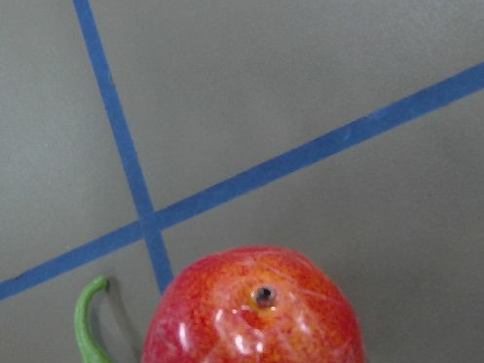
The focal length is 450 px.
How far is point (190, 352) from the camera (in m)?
0.138
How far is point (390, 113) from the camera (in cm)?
19.2
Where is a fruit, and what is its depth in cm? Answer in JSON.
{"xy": [255, 318], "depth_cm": 13.6}
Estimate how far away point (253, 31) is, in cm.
22.0
